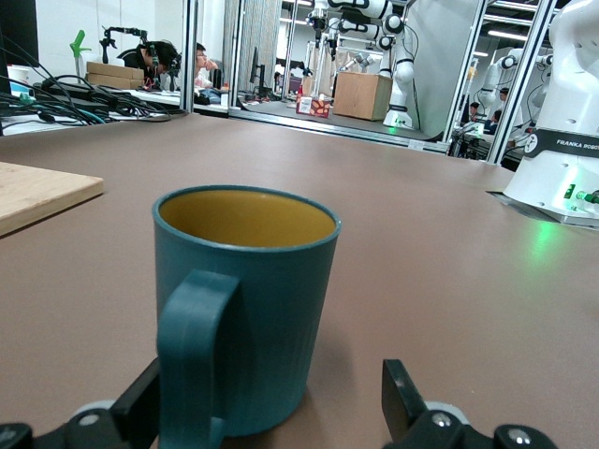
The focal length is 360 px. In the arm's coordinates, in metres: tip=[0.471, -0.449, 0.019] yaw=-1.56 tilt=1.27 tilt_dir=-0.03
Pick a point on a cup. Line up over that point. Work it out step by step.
Cup: pixel (246, 305)
Where the gripper would land: (272, 416)
Gap right in the picture ≈ -0.016 m
Gap up in the picture ≈ -0.017 m (measured parallel to the ground, though from here the point appears above the landing spot)
Picture right, in the arm's axes = (cos(yaw), sin(yaw)) = (cos(-1.56), sin(-1.56)) = (0.011, -1.000)
Picture up, in the arm's axes = (-sin(yaw), cos(yaw)) = (1.000, 0.011)
Move = gap right × picture right + gap up × picture up = -0.016 × (0.011, -1.000) + (-0.017) × (1.000, 0.011) = (-0.017, 0.016) m
Target = tip + move = (0.471, -0.449) + (-0.017, 0.016) = (0.454, -0.433) m
Distance to move = √((-0.017)² + 0.016²) = 0.023 m
Already lined up (within 0.02 m)? 0.023 ≥ 0.02, so no
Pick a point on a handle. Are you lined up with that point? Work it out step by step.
Handle: pixel (193, 351)
Where the gripper would land: (272, 416)
Gap right in the picture ≈ -0.028 m
Gap up in the picture ≈ -0.043 m (measured parallel to the ground, though from here the point appears above the landing spot)
Picture right, in the arm's axes = (cos(yaw), sin(yaw)) = (cos(-1.56), sin(-1.56)) = (0.011, -1.000)
Picture up, in the arm's axes = (-sin(yaw), cos(yaw)) = (1.000, 0.011)
Move = gap right × picture right + gap up × picture up = -0.028 × (0.011, -1.000) + (-0.043) × (1.000, 0.011) = (-0.043, 0.028) m
Target = tip + move = (0.471, -0.449) + (-0.043, 0.028) = (0.428, -0.421) m
Distance to move = √((-0.043)² + 0.028²) = 0.051 m
Lined up (within 0.02 m)? 0.051 ≥ 0.02, so no
